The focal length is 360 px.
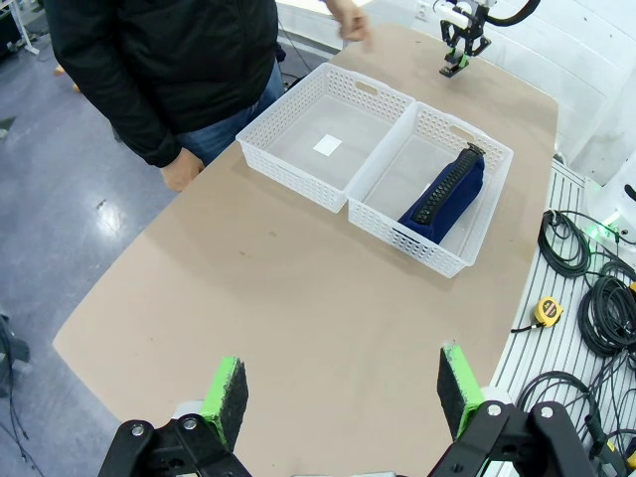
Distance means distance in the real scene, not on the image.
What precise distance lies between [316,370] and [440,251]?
0.24 metres

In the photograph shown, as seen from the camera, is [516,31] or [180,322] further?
[516,31]

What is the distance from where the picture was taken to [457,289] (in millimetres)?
536

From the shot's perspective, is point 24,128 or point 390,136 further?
point 24,128

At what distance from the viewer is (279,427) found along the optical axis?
1.403ft

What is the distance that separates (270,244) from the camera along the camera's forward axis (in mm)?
561

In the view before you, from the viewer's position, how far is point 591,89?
132.8cm

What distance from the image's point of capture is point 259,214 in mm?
587

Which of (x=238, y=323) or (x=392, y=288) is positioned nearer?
(x=238, y=323)

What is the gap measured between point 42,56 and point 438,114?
387.5 cm

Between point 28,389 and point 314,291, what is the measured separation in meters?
1.56

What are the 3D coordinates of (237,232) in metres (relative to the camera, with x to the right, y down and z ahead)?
(-0.128, -0.017, 0.569)

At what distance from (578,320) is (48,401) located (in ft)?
6.24

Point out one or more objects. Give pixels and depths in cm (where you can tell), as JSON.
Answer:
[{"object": "baskets", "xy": [299, 164]}, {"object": "yellow tape measure", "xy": [546, 311], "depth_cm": 63.8}]

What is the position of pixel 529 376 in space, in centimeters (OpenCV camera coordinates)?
(42.8, 26.9, 59.9)

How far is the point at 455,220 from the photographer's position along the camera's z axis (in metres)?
0.57

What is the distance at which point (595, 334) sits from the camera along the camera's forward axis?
2.051 feet

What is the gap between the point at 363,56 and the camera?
2.736ft
